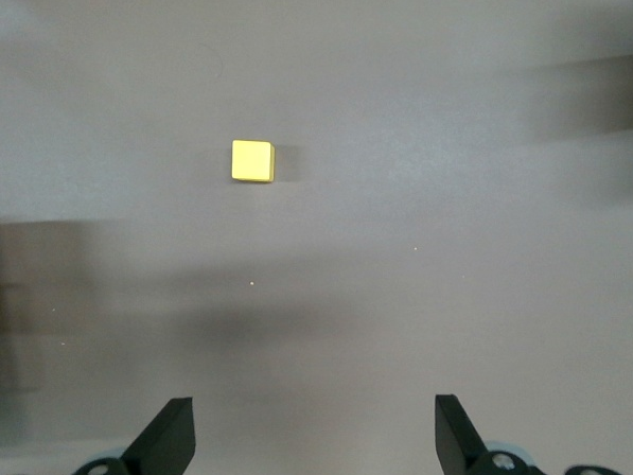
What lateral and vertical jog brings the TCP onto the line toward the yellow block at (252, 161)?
10.3 cm left and 13.7 cm up
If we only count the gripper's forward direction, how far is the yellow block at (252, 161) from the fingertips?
about 39.5 cm
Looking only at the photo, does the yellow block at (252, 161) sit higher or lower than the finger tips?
higher
